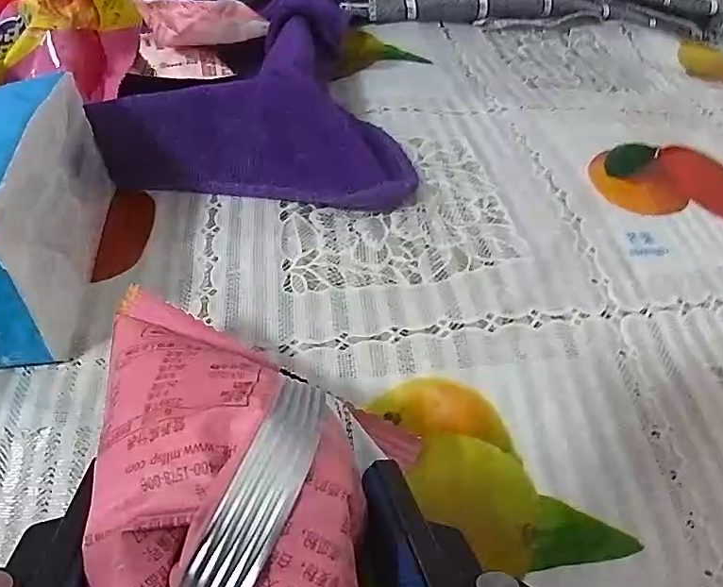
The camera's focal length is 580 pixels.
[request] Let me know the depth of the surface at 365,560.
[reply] 9.5 cm.
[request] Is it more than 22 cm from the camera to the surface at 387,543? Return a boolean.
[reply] False
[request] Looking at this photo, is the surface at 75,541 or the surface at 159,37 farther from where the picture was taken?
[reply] The surface at 159,37.
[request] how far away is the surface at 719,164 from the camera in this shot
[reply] 22.1 cm.
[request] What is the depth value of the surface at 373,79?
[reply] 26.5 cm.
